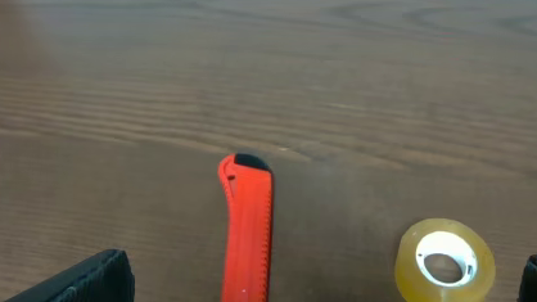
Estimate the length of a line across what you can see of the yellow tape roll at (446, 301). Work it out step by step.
True span ≈ 5.2 cm
Edges: (397, 257), (492, 281)
Apparent span = √((492 - 397)² + (281 - 257)²) = 98 px
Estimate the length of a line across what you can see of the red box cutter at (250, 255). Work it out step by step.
True span ≈ 2.4 cm
Edges: (226, 255), (268, 256)
Apparent span = √((268 - 226)² + (256 - 255)²) = 42 px
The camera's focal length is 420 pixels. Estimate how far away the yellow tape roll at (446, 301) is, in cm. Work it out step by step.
Distance = focal length · true span / apparent span = 420 · 5.2 / 98 = 22.3 cm
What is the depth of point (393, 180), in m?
0.304
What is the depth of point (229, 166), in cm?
29.2
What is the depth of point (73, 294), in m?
0.076
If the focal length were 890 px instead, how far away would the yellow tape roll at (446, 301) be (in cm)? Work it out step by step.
Distance = focal length · true span / apparent span = 890 · 5.2 / 98 = 47.2 cm
